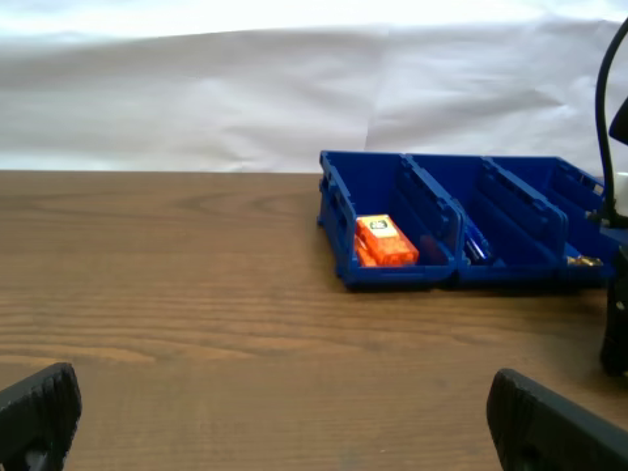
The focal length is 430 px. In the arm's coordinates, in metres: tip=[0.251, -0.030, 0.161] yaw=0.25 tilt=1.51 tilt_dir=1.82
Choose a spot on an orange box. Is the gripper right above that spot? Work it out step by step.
Orange box: at (390, 247)
Where the gripper would land: below the picture
Error right in the picture ≈ 0.097 m
Error up in the picture ≈ 0.270 m
Picture right, in the arm's axes = (cos(yaw), sin(yaw)) = (cos(0.25), sin(0.25)) = (0.969, 0.247)
Picture up, in the arm's axes = (-sin(yaw), cos(yaw)) = (-0.247, 0.969)
Move = error right × picture right + error up × picture up = 0.097 × (0.969, 0.247) + 0.270 × (-0.247, 0.969) = (0.027, 0.286) m
Target = tip + move = (0.251, -0.030) + (0.027, 0.286) = (0.278, 0.256) m
Length of the move = √(0.027² + 0.286²) = 0.287 m
Lined up (within 0.02 m)? 0.287 ≥ 0.02, so no
